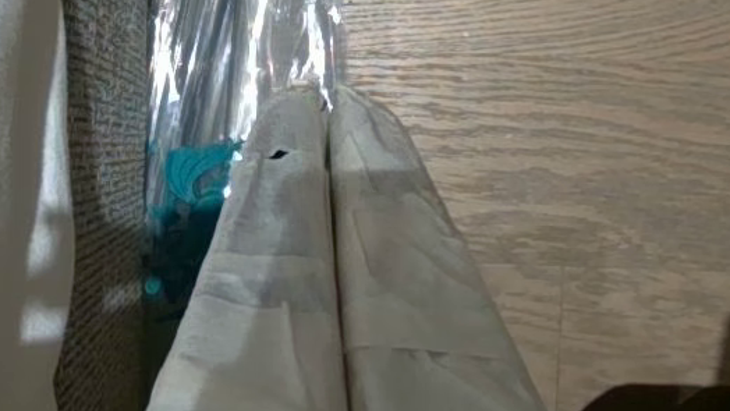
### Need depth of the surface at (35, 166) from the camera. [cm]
20.9

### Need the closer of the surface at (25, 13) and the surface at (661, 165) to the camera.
surface at (25, 13)

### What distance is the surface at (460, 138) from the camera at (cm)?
59.0

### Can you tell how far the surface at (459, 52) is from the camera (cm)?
58.5

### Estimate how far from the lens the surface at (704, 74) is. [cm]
60.5

